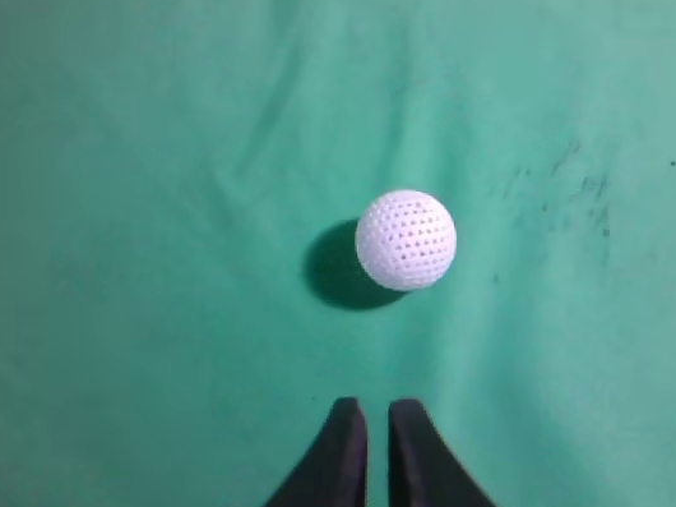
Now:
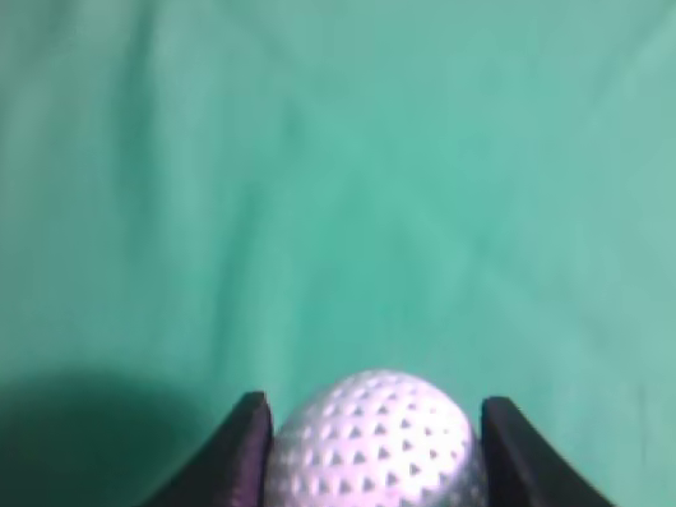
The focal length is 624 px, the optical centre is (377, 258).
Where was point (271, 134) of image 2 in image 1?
out of view
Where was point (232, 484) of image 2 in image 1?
on the gripper
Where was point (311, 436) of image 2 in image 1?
moved
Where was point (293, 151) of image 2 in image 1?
out of view
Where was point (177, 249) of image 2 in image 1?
out of view
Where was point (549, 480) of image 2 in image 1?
on the gripper
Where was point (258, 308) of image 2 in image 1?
out of view
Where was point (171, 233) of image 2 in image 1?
out of view
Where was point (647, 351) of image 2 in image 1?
out of view
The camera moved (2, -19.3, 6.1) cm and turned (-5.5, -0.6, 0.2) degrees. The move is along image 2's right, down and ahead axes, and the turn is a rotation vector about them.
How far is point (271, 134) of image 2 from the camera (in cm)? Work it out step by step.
Match in image 1: out of view, so can't triangulate
Depth ≈ 24.8 cm
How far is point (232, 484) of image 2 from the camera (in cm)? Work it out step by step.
Match in image 1: it moves with the camera, so can't triangulate
Depth ≈ 8.4 cm
